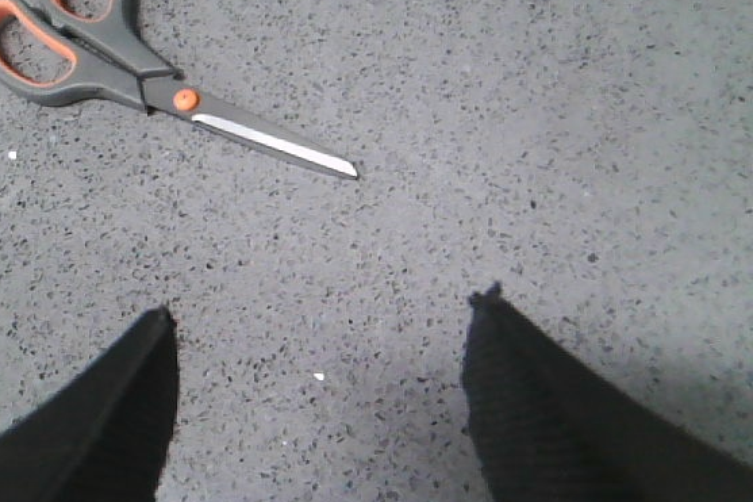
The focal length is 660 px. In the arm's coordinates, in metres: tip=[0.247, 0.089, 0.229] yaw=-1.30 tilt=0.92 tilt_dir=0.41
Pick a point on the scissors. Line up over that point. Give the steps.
Scissors: at (126, 73)
Where the gripper would land: (394, 449)
Offset right in the picture ≈ -0.103 m
Offset up in the picture ≈ 0.155 m
Picture right, in the arm's axes = (cos(yaw), sin(yaw)) = (cos(-1.30), sin(-1.30)) = (0.267, -0.964)
Picture up, in the arm's axes = (-sin(yaw), cos(yaw)) = (0.964, 0.267)
Move = offset right × picture right + offset up × picture up = -0.103 × (0.267, -0.964) + 0.155 × (0.964, 0.267) = (0.122, 0.141) m
Goal = tip + move = (0.247, 0.089) + (0.122, 0.141) = (0.369, 0.230) m
Length of the move = √(0.122² + 0.141²) = 0.186 m
Lined up before the move (within 0.02 m)? 0.186 ≥ 0.02, so no
